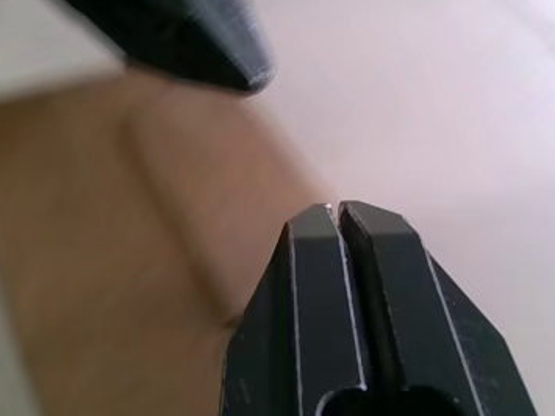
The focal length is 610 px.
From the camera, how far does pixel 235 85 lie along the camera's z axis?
0.133m

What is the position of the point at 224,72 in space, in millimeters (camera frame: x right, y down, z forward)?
(-12, -29, 132)

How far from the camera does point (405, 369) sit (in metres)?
0.062

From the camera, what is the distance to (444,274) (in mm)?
74

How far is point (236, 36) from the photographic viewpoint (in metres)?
0.132

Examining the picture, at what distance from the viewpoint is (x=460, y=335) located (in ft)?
0.218

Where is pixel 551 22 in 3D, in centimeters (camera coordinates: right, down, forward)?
(13.4, -9.1, 30.0)

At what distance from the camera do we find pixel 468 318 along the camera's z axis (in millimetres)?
69

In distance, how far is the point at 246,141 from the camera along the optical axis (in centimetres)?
14.5

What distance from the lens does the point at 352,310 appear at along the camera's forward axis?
6.9cm

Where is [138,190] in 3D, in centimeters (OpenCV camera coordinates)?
(-3.0, -0.4, 13.2)

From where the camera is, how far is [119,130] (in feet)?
0.469
